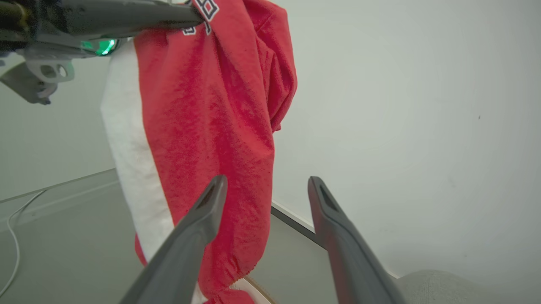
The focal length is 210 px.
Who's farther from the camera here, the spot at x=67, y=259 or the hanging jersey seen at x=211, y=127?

I think the spot at x=67, y=259.

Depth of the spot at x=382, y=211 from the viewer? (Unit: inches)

The depth is 24.9 in.

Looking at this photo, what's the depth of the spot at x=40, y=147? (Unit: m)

It's about 0.643 m away.

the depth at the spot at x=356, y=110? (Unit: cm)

About 60.8 cm from the camera.

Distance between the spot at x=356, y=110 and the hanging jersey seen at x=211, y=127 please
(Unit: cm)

About 58.1 cm apart.

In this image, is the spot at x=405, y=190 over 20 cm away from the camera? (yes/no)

yes

